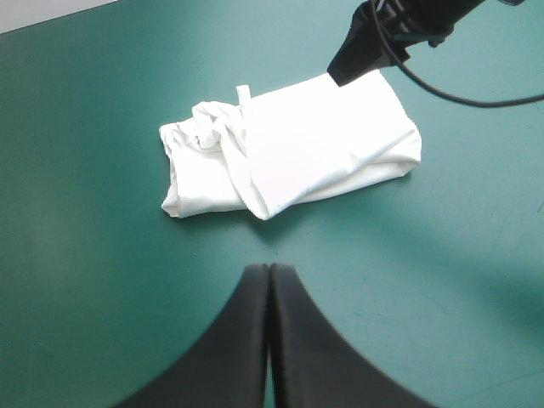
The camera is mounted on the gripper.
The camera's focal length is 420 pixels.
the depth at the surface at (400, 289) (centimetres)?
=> 42.5 cm
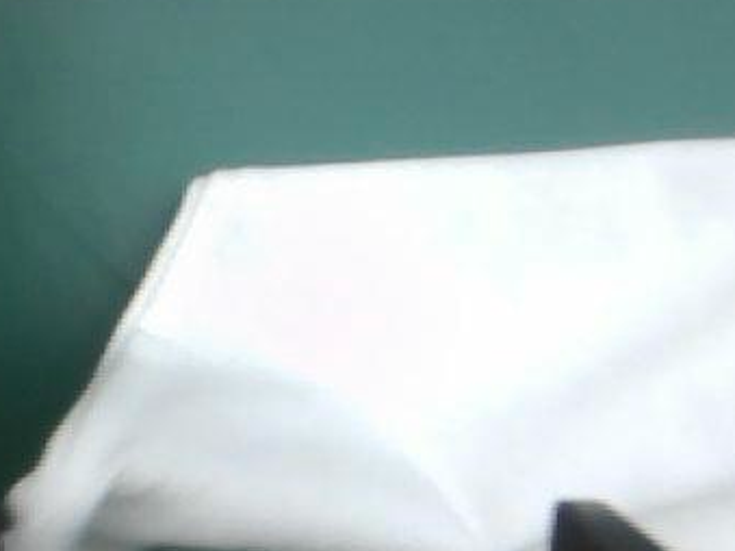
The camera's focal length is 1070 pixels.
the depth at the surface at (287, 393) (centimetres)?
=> 21.2 cm
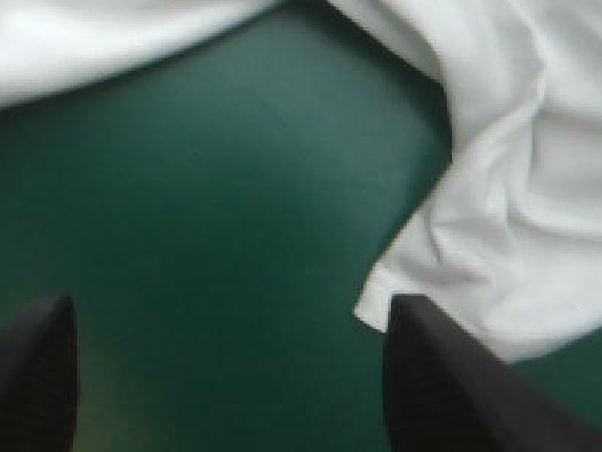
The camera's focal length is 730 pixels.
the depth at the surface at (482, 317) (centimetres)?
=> 29.1 cm
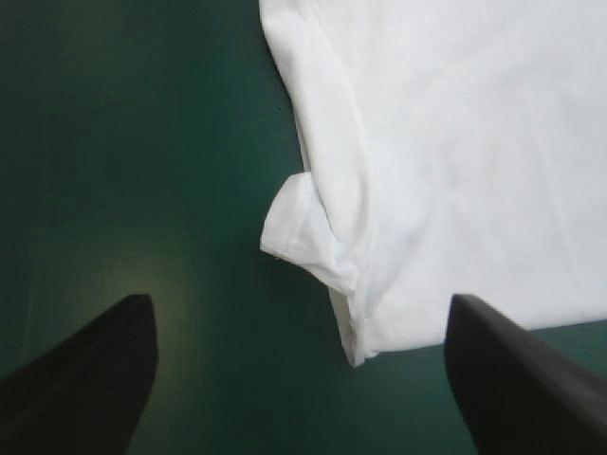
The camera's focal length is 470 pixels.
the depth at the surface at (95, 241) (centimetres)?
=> 31.4 cm
